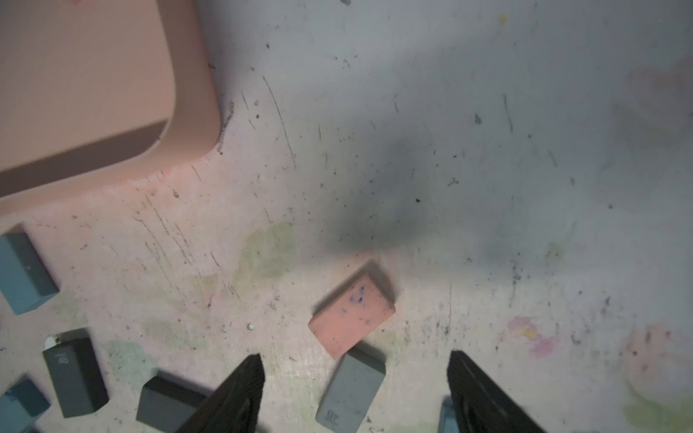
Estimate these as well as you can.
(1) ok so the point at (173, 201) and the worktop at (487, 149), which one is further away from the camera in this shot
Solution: point at (173, 201)
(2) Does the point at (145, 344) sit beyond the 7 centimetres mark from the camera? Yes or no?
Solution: Yes.
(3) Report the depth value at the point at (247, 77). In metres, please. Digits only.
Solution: 0.138
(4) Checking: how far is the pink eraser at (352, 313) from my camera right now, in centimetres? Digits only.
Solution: 13.4
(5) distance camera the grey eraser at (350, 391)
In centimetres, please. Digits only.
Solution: 14.2
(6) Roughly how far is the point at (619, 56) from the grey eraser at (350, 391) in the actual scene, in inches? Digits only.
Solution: 8.5
